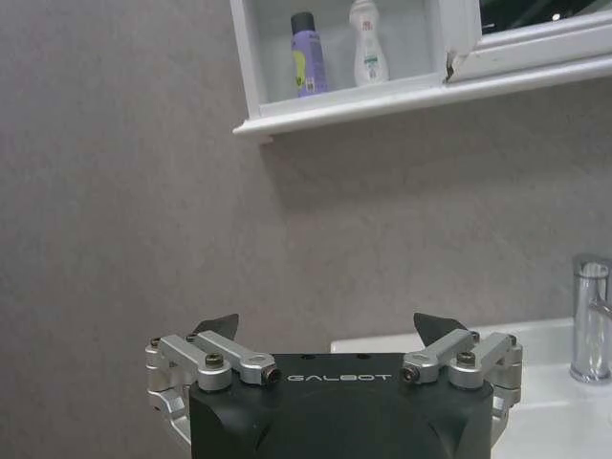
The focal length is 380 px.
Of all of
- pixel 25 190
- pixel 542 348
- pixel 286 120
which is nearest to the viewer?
pixel 286 120

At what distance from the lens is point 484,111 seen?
206 mm

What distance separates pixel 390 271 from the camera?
0.226 m

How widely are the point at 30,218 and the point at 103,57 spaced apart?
116mm

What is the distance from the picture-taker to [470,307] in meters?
0.223

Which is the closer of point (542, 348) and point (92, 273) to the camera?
point (542, 348)

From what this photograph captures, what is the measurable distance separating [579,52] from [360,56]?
0.097 m

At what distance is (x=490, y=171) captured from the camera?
0.211 metres

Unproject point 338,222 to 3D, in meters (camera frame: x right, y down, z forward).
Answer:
(0.018, -0.008, 0.224)

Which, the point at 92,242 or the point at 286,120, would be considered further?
the point at 92,242

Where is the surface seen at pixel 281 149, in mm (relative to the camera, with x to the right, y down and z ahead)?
(-15, -51, 222)

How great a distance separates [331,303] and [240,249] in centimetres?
6.6

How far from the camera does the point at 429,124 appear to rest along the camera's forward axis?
211 mm

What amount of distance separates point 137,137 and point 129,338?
5.28 inches

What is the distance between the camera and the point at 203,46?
0.216 metres

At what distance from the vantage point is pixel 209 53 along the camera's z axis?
0.217 m

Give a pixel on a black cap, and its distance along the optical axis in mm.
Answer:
(302, 22), 188 mm

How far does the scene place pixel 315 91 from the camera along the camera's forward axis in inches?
7.48
